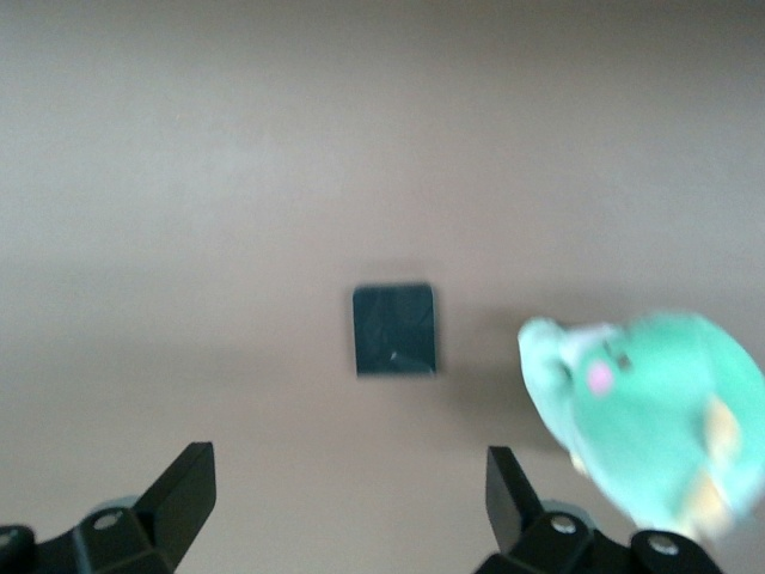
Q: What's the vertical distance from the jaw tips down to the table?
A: 10.2 inches
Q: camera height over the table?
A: 16.3 inches
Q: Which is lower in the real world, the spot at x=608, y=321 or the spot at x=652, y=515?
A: the spot at x=608, y=321
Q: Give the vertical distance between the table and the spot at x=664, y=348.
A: 6.0 inches
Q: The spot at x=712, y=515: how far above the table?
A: 6.9 inches
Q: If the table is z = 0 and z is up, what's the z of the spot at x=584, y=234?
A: 0.0 inches
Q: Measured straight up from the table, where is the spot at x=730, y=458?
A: 7.0 inches
